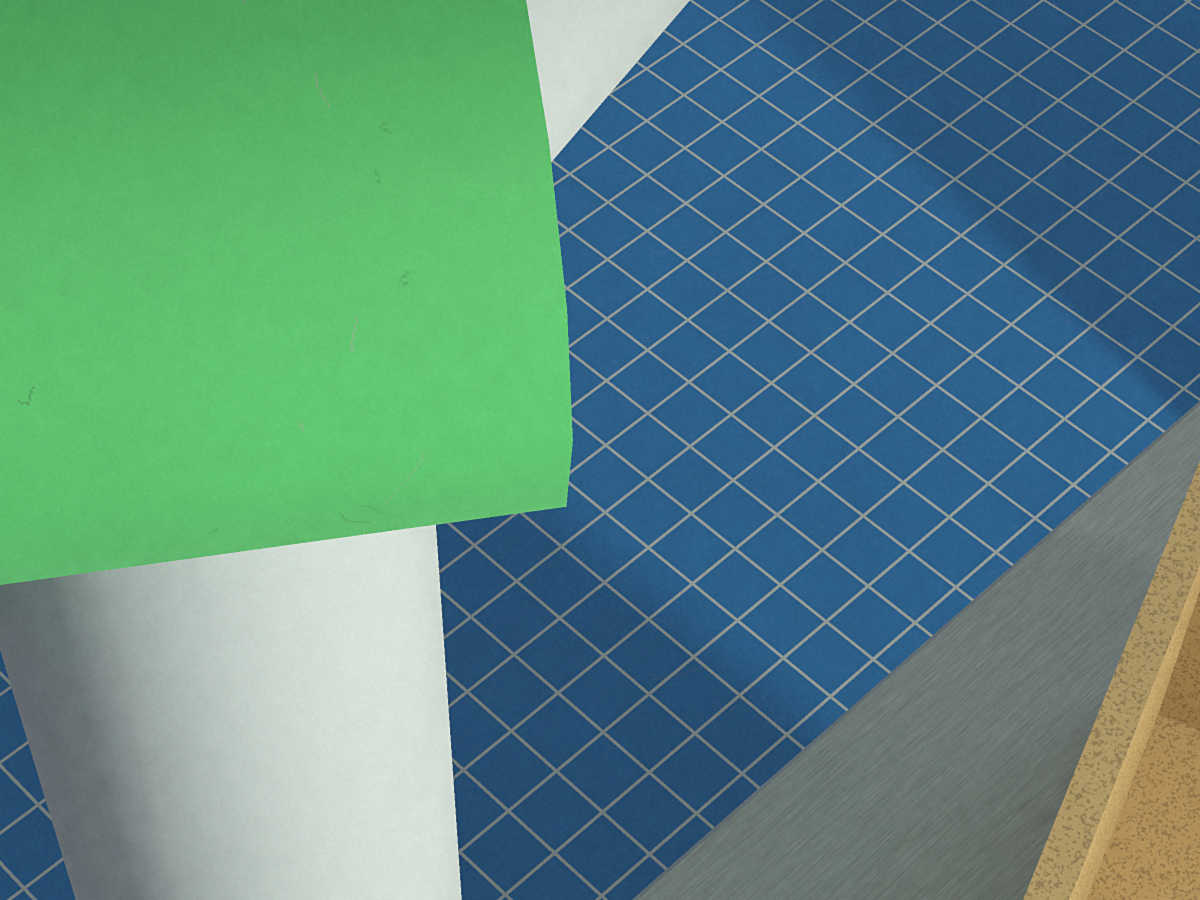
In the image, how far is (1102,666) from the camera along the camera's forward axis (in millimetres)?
876

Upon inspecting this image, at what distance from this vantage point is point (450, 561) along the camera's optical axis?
1.728m

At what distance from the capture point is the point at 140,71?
299 mm

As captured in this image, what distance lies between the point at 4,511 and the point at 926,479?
1497mm

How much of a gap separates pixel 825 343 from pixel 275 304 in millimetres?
1567

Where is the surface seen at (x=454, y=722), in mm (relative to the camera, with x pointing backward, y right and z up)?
(-1647, -94, -177)

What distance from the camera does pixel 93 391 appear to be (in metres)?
0.301

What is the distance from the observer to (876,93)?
2018 mm

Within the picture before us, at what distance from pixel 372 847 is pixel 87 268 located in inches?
5.87

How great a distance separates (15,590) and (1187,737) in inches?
22.63

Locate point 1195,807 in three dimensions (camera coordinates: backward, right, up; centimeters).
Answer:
(-83.8, 19.7, -11.8)

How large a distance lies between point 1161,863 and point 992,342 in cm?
105.8

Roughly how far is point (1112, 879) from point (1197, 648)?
8.0 cm

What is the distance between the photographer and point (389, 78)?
11.86 inches

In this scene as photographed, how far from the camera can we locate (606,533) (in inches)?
68.65

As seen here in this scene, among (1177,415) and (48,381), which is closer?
(48,381)

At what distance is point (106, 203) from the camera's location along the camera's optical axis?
295 mm

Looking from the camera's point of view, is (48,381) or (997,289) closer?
(48,381)

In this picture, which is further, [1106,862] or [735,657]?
[735,657]

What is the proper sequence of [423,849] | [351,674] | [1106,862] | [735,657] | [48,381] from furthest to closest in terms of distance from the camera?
1. [735,657]
2. [1106,862]
3. [423,849]
4. [351,674]
5. [48,381]

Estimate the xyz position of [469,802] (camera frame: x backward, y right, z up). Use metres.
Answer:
(-1.610, -0.083, -0.224)

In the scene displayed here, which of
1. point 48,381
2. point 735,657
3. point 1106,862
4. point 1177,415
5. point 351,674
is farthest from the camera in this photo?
point 1177,415

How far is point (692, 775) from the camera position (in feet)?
5.329
